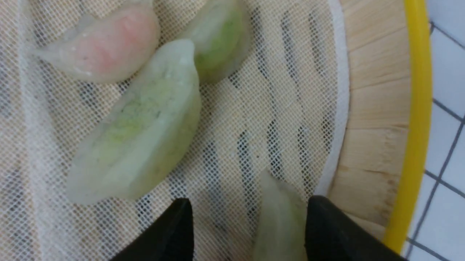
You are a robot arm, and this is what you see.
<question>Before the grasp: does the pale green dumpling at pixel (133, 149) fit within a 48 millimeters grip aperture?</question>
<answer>Yes</answer>
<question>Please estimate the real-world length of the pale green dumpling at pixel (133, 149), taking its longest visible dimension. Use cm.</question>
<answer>6.2 centimeters</answer>
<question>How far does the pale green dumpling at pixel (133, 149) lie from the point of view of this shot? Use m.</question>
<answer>0.110 meters</answer>
